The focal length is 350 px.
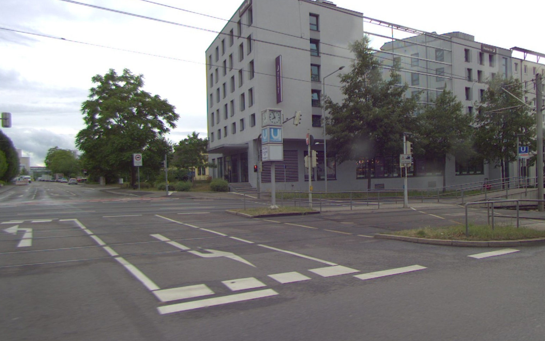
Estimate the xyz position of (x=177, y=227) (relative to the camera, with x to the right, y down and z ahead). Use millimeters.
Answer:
(-3009, 1741, 11217)

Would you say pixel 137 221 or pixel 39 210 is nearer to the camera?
pixel 137 221

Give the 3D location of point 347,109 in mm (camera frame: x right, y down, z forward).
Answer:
(7468, -5729, 33946)

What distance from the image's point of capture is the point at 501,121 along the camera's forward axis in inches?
1753

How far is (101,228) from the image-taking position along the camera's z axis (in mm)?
10952

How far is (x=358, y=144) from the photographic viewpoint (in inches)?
1335

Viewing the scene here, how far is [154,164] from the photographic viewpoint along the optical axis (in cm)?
4389

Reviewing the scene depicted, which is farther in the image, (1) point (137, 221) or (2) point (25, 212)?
(2) point (25, 212)

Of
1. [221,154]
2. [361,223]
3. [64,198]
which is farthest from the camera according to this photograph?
[221,154]

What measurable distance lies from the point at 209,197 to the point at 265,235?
18158 mm

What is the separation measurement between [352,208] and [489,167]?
51616 millimetres

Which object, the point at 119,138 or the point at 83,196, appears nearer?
the point at 83,196

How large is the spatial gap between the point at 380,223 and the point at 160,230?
713cm

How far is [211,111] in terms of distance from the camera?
53864 millimetres

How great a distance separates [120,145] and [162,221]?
3044 cm

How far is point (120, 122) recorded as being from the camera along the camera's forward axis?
155ft

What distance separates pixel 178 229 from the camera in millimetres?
10725

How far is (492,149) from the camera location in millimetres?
48327

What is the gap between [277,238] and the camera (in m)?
8.93

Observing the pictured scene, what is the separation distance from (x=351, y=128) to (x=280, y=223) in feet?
92.8

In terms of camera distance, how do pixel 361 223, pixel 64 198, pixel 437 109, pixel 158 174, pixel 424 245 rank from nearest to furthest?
1. pixel 424 245
2. pixel 361 223
3. pixel 64 198
4. pixel 158 174
5. pixel 437 109

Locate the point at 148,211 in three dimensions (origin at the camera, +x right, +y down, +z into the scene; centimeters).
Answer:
(-566, 181, 1631)

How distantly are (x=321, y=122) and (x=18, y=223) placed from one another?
32.6m
